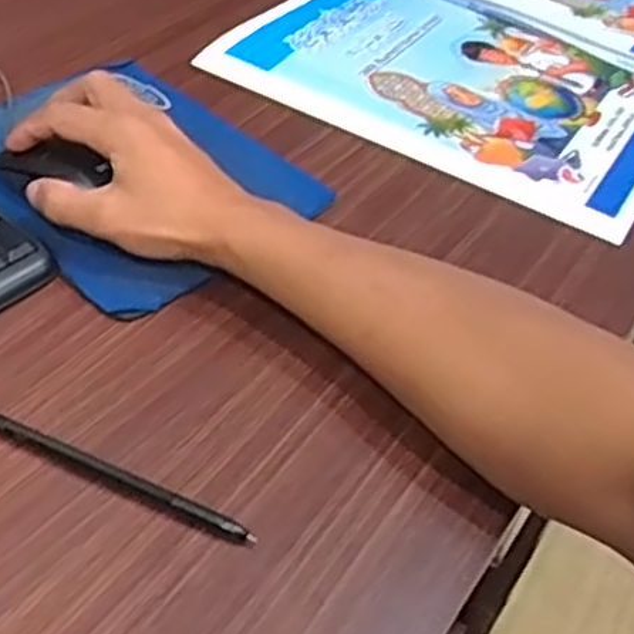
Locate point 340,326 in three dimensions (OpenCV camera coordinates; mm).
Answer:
(11, 4, 459)

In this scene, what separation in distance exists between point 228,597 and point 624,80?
1.854 feet

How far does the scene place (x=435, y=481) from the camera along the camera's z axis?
1.450 feet

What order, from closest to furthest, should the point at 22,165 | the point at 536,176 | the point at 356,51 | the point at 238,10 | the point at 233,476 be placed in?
the point at 233,476
the point at 22,165
the point at 536,176
the point at 356,51
the point at 238,10

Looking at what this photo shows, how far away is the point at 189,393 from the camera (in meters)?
0.457

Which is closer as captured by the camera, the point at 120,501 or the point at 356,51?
the point at 120,501

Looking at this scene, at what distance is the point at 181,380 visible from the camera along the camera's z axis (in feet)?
1.511

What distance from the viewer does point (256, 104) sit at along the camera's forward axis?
66.5 centimetres

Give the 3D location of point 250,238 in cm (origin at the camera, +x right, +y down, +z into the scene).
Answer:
(-3.4, -4.0, 47.0)

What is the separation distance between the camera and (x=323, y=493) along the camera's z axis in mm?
429

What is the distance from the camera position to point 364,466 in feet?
1.453

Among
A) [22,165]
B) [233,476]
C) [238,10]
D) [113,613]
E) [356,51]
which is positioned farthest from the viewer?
[238,10]

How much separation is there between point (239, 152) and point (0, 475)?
0.936 ft

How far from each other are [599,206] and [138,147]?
1.035 ft

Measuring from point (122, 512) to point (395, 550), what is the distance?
117 millimetres

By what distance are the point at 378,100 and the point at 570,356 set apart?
318mm

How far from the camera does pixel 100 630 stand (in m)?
0.362

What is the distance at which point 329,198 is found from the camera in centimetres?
57.9

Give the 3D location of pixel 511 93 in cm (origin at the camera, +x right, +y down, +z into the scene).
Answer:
(14.5, -17.0, 70.9)

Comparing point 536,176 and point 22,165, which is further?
point 536,176

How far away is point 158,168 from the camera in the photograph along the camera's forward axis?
1.569ft

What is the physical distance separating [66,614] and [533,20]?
2.126ft

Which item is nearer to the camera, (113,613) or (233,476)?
(113,613)
